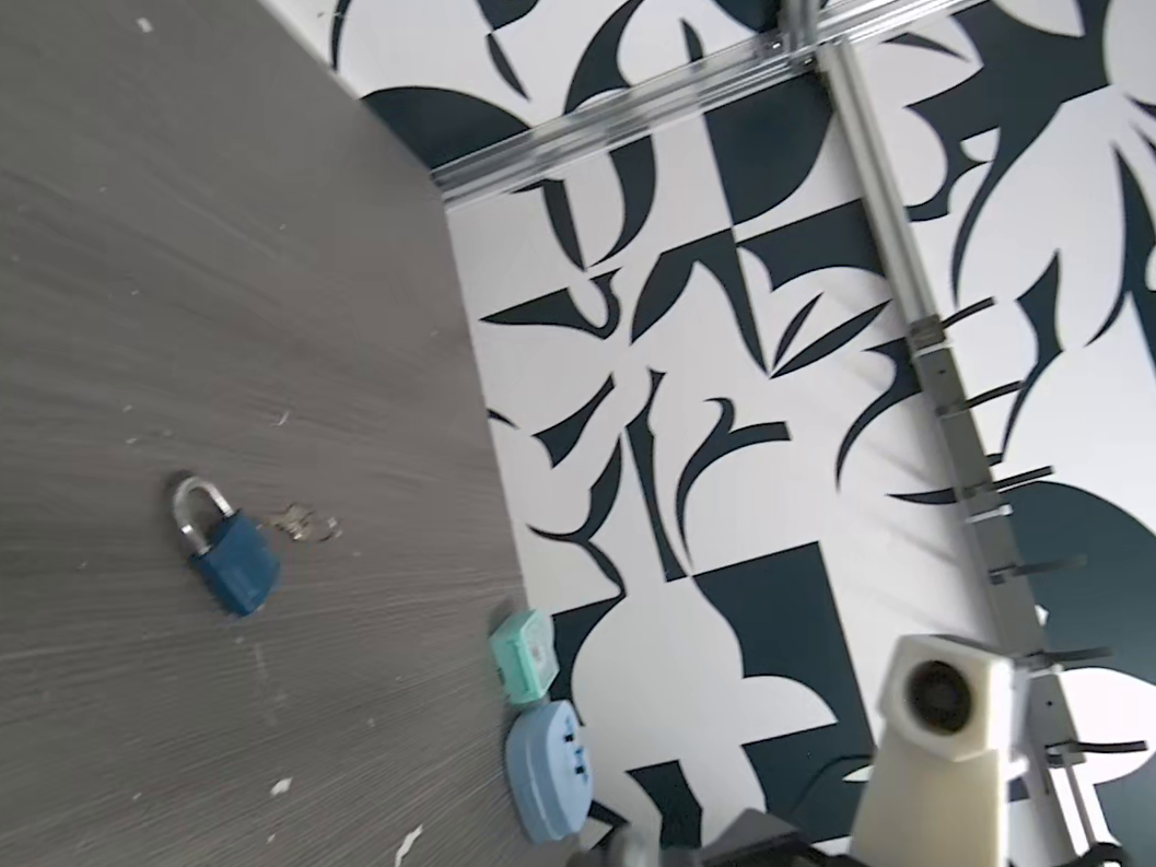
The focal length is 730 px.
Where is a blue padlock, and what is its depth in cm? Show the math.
Position in the image: (236, 560)
Endpoints: (182, 479), (263, 602)
Span in pixels = √((263 − 182)² + (602 − 479)²) = 147 px
Real span ≈ 6.6 cm
Depth = focal length × real span / span in pixels = 730 × 6.6 / 147 = 32.8 cm
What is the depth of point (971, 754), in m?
0.220
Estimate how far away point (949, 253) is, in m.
0.733
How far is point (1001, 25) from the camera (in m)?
0.747
